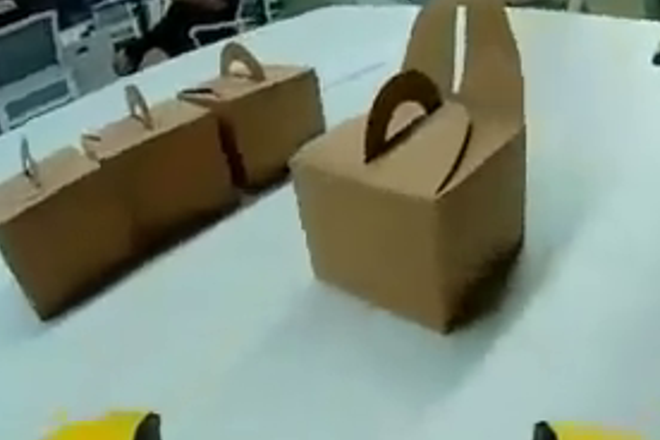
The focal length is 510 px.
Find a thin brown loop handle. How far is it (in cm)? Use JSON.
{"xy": [410, 87], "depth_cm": 26.6}
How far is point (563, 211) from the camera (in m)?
0.326
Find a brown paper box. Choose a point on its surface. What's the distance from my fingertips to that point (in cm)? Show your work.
Where the fingertips would meet: at (323, 389), depth ≈ 12.4 cm
Brown paper box: at (266, 106), depth ≈ 42.1 cm
Forward = object depth - fingertip depth = 42.1 - 12.4 = 29.7 cm
Right of the fingertips ≈ -5.4 cm
Down from the fingertips ≈ -12.5 cm
Total distance = √(forward² + right² + down²) = √(29.7² + (-5.4)² + (-12.5)²) = 32.7 cm
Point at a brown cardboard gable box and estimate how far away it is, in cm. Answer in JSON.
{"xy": [410, 206], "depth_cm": 22.6}
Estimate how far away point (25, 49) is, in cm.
214.6
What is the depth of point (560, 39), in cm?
71.3
